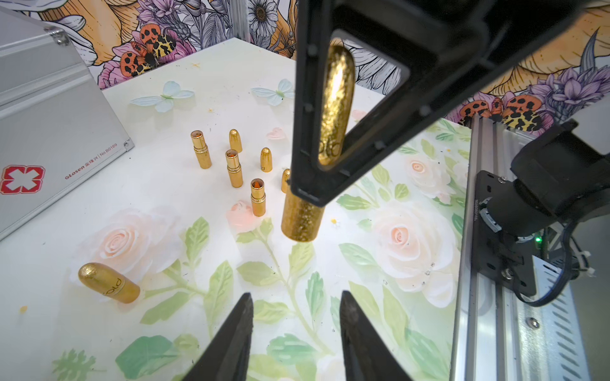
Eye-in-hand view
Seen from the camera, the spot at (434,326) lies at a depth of 24 cm.
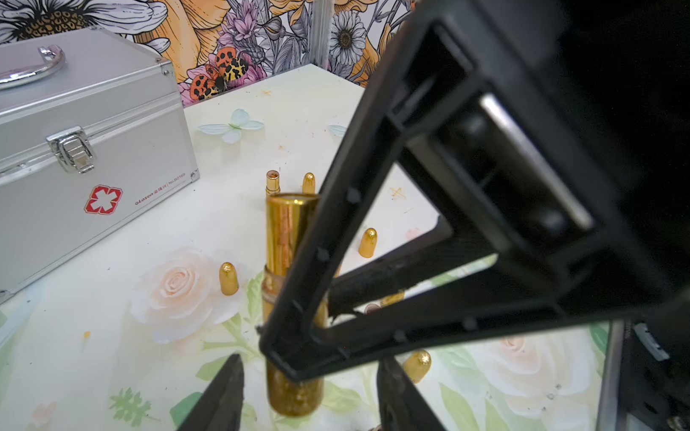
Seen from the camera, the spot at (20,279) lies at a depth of 26 cm.
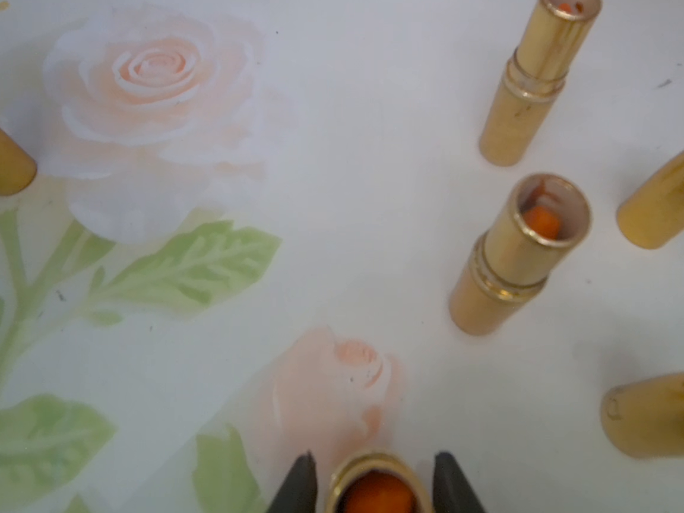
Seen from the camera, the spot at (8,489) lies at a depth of 12 cm.
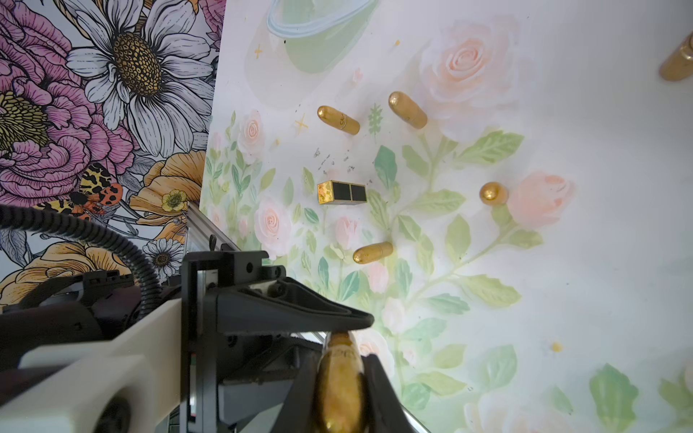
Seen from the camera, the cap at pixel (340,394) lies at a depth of 7 cm.
